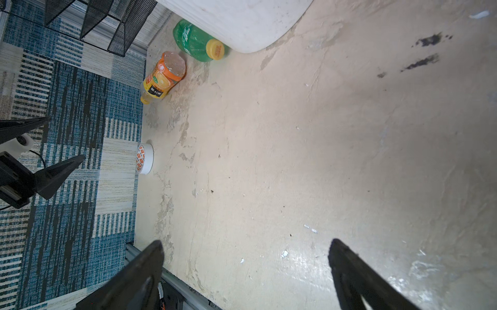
Should the gripper go up or down in the onboard camera view so it's aimed squarely at the bottle near x=166, y=74? Answer in a sentence.
Answer:
To be aimed dead at the bottle near x=166, y=74, I should move in my camera view up.
Question for the scene: gripper goes 60 centimetres ahead in its facing direction — is the bottle near x=166, y=74 still beyond it?
Answer:
No
Measure the sideways offset of the bottle near x=166, y=74 from the jaws. Answer in a sentence.
Answer:
Compared with the fingertips, the bottle near x=166, y=74 sits off to the side by 18.3 centimetres to the left.
